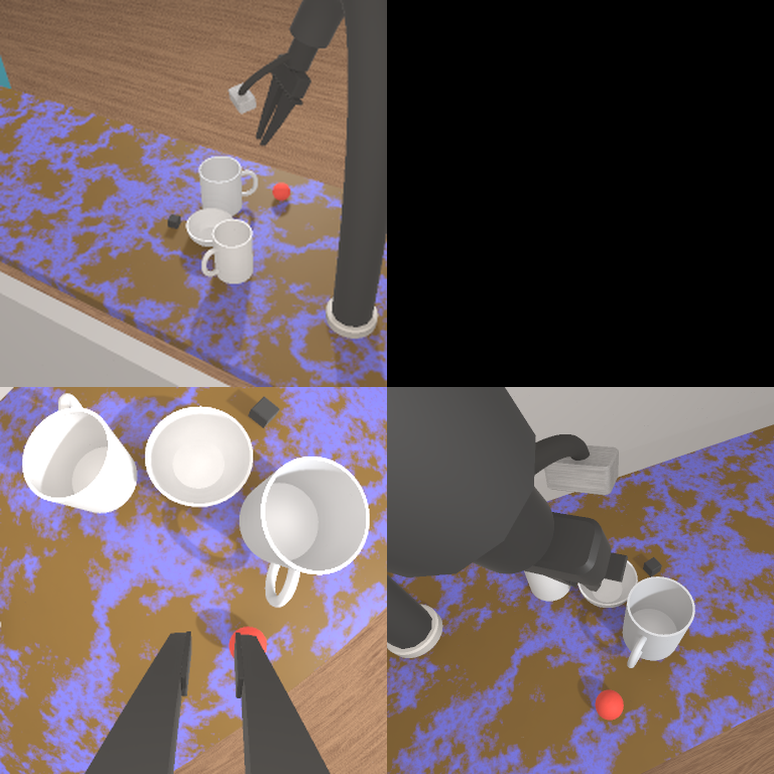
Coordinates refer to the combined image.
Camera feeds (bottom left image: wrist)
1. From this vantage point, how far off is the mug seen at (305,521)?
1) 30.5 centimetres
2) 103.3 centimetres
3) 190.3 centimetres
4) 56.1 centimetres
1
2. the depth at the bowl seen at (198,457)?
1) 29.7 centimetres
2) 16.0 centimetres
1
3. Where along the depth axis is the spot at pixel (24,525), counting from the camera?
1) 110.2 centimetres
2) 58.3 centimetres
3) 30.9 centimetres
4) 208.3 centimetres
3
4. Could you tell me how far apart the spot at pixel (164,458) and the cube seen at (263,412) really are?
1) 23.6 centimetres
2) 11.3 centimetres
2
5. Give me the range from the camera to the spot at pixel (206,498).
1) 14.3 centimetres
2) 29.0 centimetres
2
6. Depth estimate for the spot at pixel (164,458), please.
1) 51.4 centimetres
2) 28.9 centimetres
2
